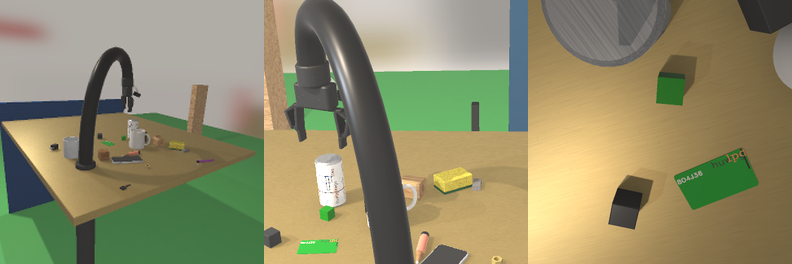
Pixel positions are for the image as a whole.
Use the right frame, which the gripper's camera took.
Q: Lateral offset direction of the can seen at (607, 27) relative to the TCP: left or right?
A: Left.
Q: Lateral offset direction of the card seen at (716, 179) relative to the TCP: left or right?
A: Right.
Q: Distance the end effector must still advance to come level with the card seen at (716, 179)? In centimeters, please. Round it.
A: 18 centimeters.
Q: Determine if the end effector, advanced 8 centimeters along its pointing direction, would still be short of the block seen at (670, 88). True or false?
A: True.
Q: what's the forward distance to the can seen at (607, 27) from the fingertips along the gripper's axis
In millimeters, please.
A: 69 millimeters.
